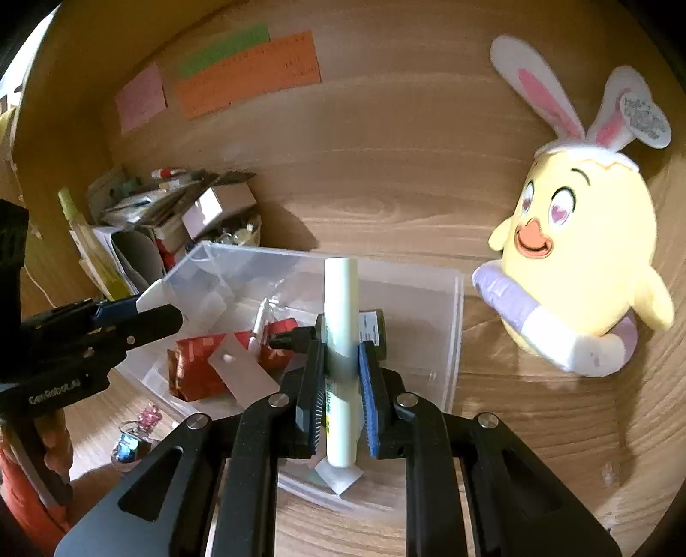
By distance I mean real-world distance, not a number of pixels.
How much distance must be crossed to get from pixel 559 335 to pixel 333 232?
276 mm

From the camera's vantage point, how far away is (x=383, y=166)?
10.25 inches

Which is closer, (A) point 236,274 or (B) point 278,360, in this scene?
(B) point 278,360

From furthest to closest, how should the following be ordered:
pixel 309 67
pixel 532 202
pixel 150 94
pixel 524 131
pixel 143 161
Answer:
pixel 143 161, pixel 150 94, pixel 309 67, pixel 524 131, pixel 532 202

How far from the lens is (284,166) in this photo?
0.961 ft

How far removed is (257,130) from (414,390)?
31.8 centimetres

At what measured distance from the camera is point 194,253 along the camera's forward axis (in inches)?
9.79

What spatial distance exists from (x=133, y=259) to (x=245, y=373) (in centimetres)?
23.4

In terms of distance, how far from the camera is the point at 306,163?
0.929ft

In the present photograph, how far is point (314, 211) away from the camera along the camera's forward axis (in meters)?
0.32

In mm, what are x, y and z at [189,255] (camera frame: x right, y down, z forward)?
(-155, -31, 245)

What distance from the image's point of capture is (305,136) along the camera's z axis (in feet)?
0.86

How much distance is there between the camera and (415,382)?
0.19m

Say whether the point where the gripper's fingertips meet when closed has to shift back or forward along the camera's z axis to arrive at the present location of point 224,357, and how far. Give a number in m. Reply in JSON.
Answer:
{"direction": "forward", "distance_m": 0.059}

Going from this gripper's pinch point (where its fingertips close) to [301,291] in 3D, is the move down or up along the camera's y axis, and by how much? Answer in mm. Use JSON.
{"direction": "up", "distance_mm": 30}

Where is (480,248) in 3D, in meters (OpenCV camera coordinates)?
(0.170, -0.043, 0.282)

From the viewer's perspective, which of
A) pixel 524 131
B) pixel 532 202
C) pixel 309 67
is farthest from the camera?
pixel 309 67

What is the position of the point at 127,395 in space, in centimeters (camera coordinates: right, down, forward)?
(-23.5, 12.4, 20.7)

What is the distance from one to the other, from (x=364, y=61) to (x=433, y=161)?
0.12m

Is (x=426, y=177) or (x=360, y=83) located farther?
(x=426, y=177)

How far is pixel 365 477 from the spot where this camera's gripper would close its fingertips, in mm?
97

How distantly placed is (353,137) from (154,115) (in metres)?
0.32

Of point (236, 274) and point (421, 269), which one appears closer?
point (421, 269)

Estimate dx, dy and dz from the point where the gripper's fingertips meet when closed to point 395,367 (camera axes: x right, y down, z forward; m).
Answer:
(0.046, 0.032, 0.080)

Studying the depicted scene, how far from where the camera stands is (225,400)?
0.20 meters

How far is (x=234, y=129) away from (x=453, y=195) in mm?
273

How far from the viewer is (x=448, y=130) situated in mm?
211
